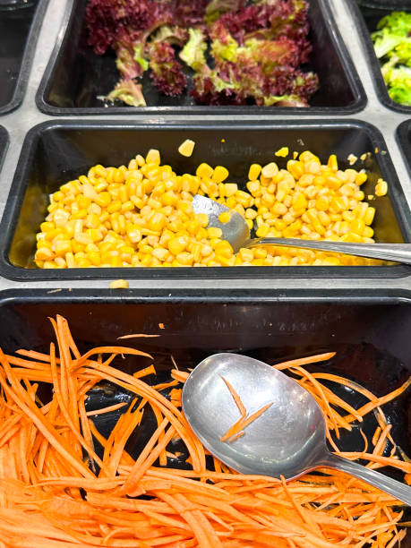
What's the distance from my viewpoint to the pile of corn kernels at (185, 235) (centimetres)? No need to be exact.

~45cm.

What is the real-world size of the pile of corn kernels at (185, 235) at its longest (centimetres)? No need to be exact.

~22cm.

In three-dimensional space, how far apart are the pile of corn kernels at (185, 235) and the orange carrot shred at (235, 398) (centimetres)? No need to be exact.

~11cm.

